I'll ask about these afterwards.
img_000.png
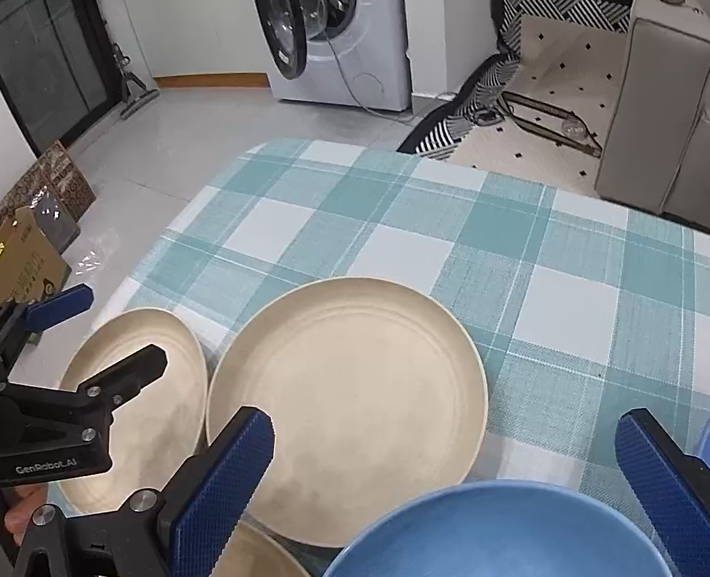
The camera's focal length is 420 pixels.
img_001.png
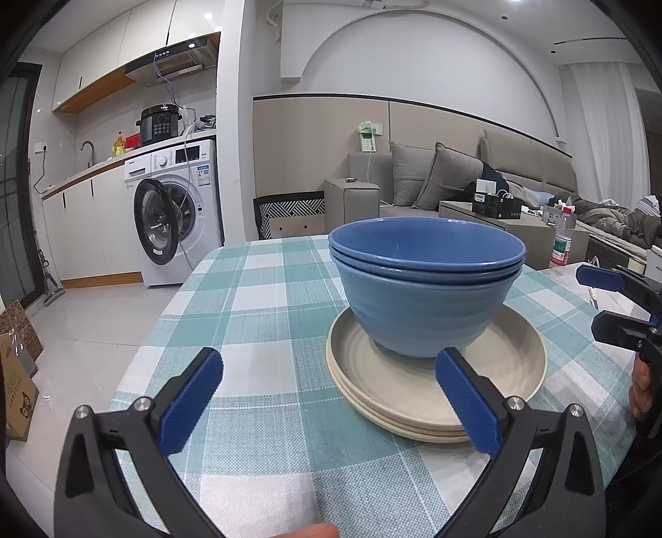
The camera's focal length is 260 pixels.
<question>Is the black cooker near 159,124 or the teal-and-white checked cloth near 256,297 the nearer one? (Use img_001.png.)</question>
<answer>teal-and-white checked cloth</answer>
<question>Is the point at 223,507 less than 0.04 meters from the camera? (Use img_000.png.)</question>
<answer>No</answer>
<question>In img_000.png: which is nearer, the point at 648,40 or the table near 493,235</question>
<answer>table near 493,235</answer>
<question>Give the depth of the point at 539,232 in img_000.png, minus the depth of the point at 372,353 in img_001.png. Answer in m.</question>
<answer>0.129</answer>
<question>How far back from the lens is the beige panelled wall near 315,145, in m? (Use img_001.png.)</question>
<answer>1.711</answer>
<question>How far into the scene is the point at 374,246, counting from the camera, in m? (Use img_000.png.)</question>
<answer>0.379</answer>
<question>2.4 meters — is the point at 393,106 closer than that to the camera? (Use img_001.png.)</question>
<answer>Yes</answer>
